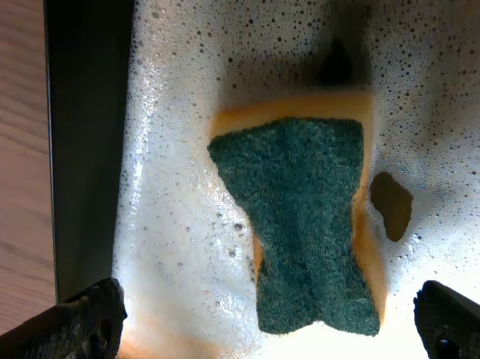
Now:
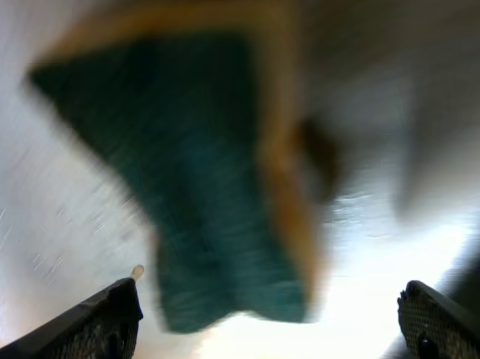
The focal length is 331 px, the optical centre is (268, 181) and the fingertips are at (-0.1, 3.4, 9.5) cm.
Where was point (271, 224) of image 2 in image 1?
[353, 251]
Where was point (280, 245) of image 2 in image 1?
[359, 269]
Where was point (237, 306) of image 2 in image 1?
[321, 316]
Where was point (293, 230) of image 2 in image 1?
[367, 258]
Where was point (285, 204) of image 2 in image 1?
[363, 237]
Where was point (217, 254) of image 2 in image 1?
[309, 271]
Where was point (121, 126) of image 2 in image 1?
[259, 178]
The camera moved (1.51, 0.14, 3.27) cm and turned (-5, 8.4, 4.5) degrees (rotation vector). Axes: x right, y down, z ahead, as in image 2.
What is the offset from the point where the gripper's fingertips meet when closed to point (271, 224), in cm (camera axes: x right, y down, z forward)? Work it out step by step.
Match in image 1: (353, 251)
Lens distortion: small
Without the rotation = (353, 251) rotated by (5, -8.4, -4.5) degrees = (306, 215)
Parallax in x = 306 − 271 = 35 px
Pixels from centre = 306 − 268 = 38 px
Depth = (focal length × move right − pixels from centre × move ahead) ÷ parallax = (331 × 1.51 − 38 × 3.27) ÷ 35 = (499.81 − 124.26) ÷ 35 = 375.55 ÷ 35 = 10.7 cm
Right of the camera = (x − centre x) × depth ÷ focal length = (271 − 268) × 10.7 ÷ 331 = 0.1 cm
Down from the camera = (y − centre y) × depth ÷ focal length = (224 − 181) × 10.7 ÷ 331 = 1.4 cm
From the fingertips = (right, down, depth) − fingertips = (0.1, 1.4, 10.7) − (-0.1, 3.4, 9.5) = (0.2, -2.0, 1.2) cm
Between the fingers? no
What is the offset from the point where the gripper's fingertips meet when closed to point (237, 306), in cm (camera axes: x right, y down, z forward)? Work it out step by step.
Match in image 1: (321, 316)
Lens distortion: small
Without the rotation = (321, 316) rotated by (5, -8.4, -4.5) degrees = (280, 279)
Parallax in x = 280 − 237 = 43 px
Pixels from centre = 280 − 268 = 12 px
Depth = (focal length × move right − pixels from centre × move ahead) ÷ parallax = (331 × 1.51 − 12 × 3.27) ÷ 43 = (499.81 − 39.24) ÷ 43 = 460.57 ÷ 43 = 10.7 cm
Right of the camera = (x − centre x) × depth ÷ focal length = (237 − 268) × 10.7 ÷ 331 = -1.0 cm
Down from the camera = (y − centre y) × depth ÷ focal length = (306 − 181) × 10.7 ÷ 331 = 4.0 cm
From the fingertips = (right, down, depth) − fingertips = (-1.0, 4.0, 10.7) − (-0.1, 3.4, 9.5) = (-0.9, 0.6, 1.2) cm
Between the fingers? maybe
